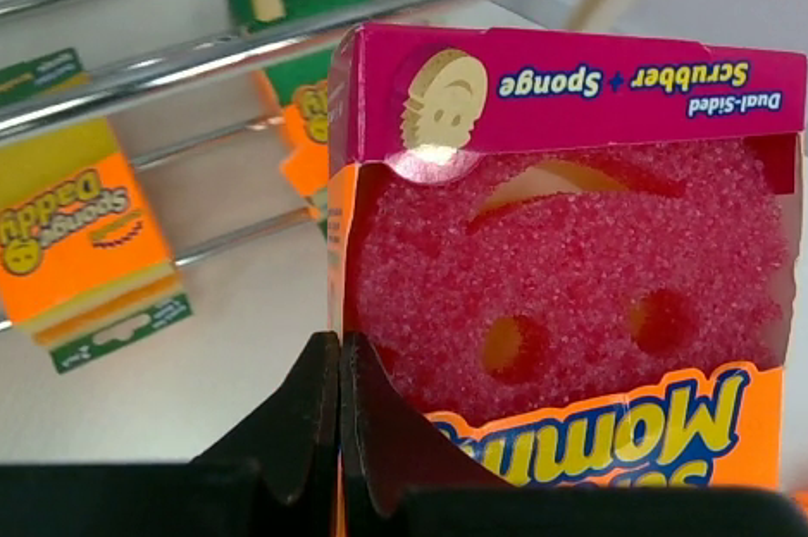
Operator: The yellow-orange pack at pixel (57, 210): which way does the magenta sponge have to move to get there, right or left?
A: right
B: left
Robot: B
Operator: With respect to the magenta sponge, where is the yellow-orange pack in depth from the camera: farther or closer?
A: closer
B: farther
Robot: B
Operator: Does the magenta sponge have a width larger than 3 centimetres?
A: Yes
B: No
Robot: A
